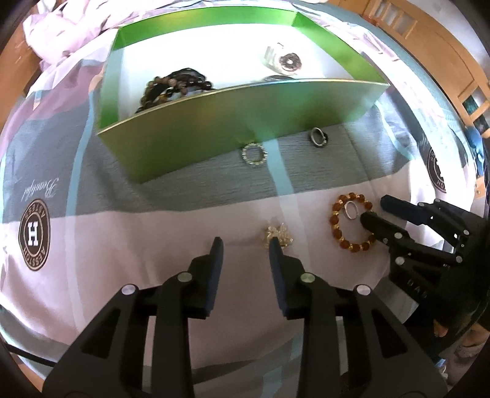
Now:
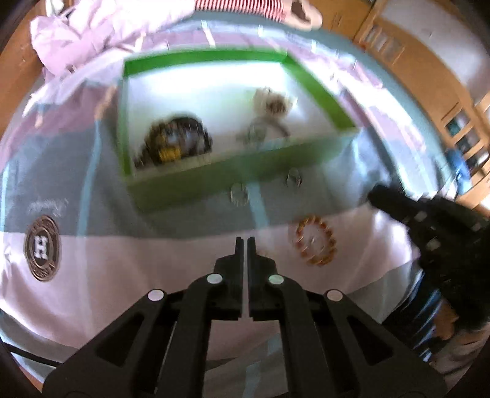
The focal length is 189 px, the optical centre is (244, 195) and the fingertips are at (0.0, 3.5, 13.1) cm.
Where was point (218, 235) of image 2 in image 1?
[228, 205]
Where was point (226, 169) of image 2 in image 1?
[233, 114]
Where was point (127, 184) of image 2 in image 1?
[105, 135]
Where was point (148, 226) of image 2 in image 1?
[143, 197]
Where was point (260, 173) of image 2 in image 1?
[277, 129]
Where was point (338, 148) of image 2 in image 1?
[365, 104]
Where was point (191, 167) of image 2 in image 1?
[182, 100]
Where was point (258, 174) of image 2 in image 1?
[274, 131]
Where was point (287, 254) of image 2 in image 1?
[317, 230]
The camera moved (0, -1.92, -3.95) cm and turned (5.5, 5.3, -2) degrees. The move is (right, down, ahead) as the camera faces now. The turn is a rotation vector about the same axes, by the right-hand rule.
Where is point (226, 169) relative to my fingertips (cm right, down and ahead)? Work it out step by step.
Match in image 1: (233, 114)
Lens distortion: too large to triangulate
Depth: about 15.8 cm
Right of the camera = (x - centre x) * depth / focal length = (226 - 244) * 15.8 / 189 = -1.5 cm
Down from the camera = (y - centre y) * depth / focal length = (169 - 195) * 15.8 / 189 = -2.2 cm
Offset = (right, down, depth) - fingertips = (-1.5, -2.2, 15.8) - (0.0, 3.5, 13.1) = (-1.5, -5.7, 2.7) cm
Would closing now pinch that exact spot? no
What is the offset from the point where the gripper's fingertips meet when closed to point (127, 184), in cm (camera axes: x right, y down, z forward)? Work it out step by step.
Match in image 1: (105, 135)
Lens distortion: too large to triangulate
Depth: about 11.4 cm
Right of the camera: about -8.2 cm
Down from the camera: about -0.7 cm
Offset = (right, down, depth) - fingertips = (-8.2, -0.7, 11.4) - (0.0, 3.5, 13.1) = (-8.2, -4.2, -1.7) cm
Would closing now pinch that exact spot? no
